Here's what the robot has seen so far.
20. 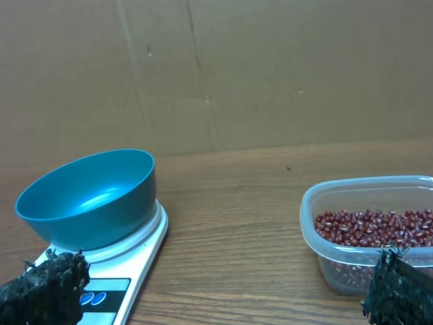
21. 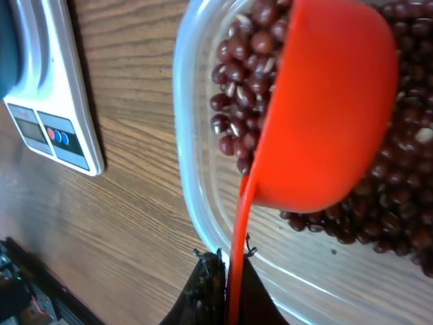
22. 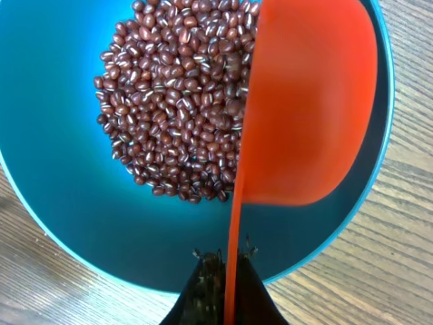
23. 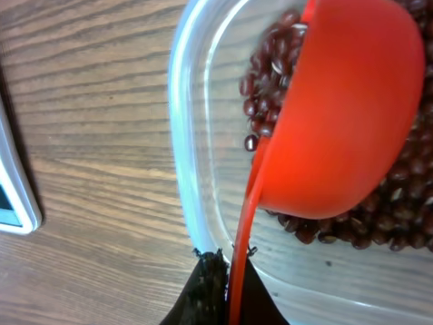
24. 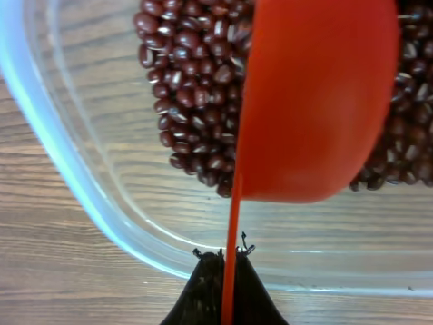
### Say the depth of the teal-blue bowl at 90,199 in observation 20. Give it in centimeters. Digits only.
44.3

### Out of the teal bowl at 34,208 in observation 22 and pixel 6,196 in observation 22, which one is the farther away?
pixel 6,196 in observation 22

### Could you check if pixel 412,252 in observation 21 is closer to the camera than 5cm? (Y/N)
N

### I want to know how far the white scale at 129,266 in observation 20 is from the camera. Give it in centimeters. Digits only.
34.0

